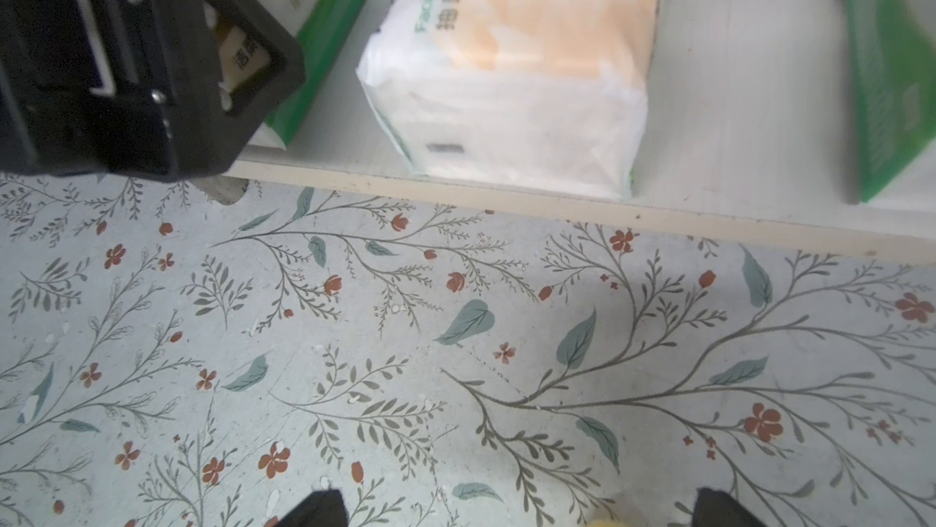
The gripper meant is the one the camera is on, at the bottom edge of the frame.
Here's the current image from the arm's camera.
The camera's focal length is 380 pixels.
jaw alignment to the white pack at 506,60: Left 0 cm; up 10 cm.
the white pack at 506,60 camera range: 10 cm.
